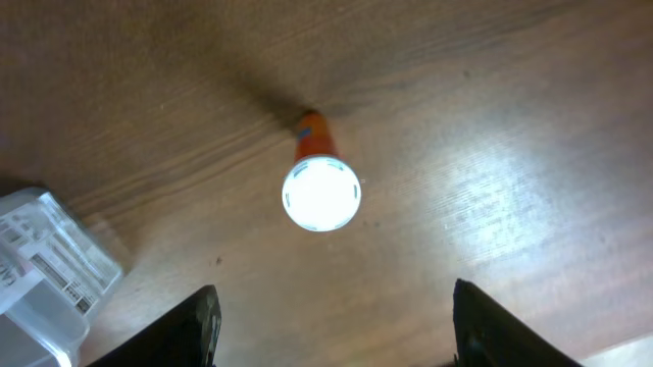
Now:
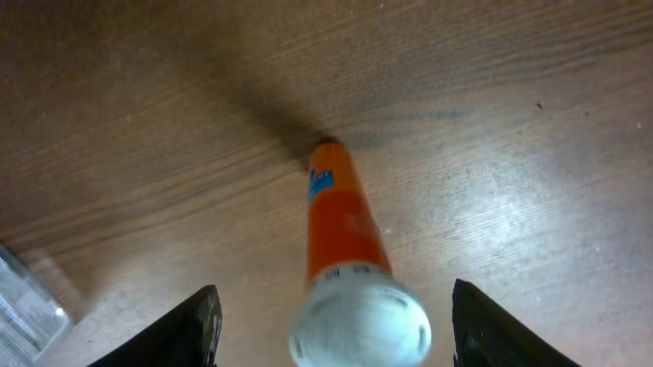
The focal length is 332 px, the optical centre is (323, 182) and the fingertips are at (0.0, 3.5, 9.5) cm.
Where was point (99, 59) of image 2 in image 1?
[139, 63]
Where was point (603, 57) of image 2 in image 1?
[509, 35]
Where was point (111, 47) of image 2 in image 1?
[148, 54]
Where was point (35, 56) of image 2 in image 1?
[94, 64]
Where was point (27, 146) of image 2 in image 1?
[87, 133]
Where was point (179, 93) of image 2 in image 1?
[198, 84]
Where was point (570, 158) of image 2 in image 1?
[498, 113]
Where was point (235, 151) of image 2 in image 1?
[242, 125]
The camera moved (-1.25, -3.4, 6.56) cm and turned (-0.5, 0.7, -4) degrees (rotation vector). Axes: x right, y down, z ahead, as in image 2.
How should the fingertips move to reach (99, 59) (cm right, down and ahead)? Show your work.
In image 1: (139, 63)
Lens distortion: small
Corrected for the turn = (139, 63) rotated by (0.5, -0.7, 4) degrees = (142, 46)
Shift in x = 142 - 99 = 43 px
Pixels from centre = 142 - 323 = -181 px
Depth = (focal length * move right - pixels from centre * move ahead) / shift = (332 * (-1.25) - (-181) * 6.56) / 43 = (-415 - (-1187.36)) / 43 = 772.36 / 43 = 18.0 cm
Right of the camera ≈ -12.3 cm
Down from the camera ≈ -6.7 cm
From the fingertips = (right, down, depth) - fingertips = (-12.3, -6.7, 18.0) - (0.0, 3.5, 9.5) = (-12.3, -10.2, 8.5) cm
Would closing now pinch that exact spot? no
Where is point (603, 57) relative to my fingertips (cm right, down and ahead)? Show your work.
In image 1: (509, 35)
Lens distortion: small
Corrected for the turn = (509, 35) rotated by (0.5, -0.7, 4) degrees = (514, 46)
Shift in x = 514 - 603 = -89 px
Pixels from centre = 514 - 323 = 191 px
Depth = (focal length * move right - pixels from centre * move ahead) / shift = (332 * (-1.25) - 191 * 6.56) / (-89) = (-415 - 1252.96) / (-89) = -1667.96 / (-89) = 18.7 cm
Right of the camera ≈ 16.0 cm
Down from the camera ≈ -7.1 cm
From the fingertips = (right, down, depth) - fingertips = (16.0, -7.1, 18.7) - (0.0, 3.5, 9.5) = (16.0, -10.6, 9.2) cm
Would closing now pinch that exact spot? no
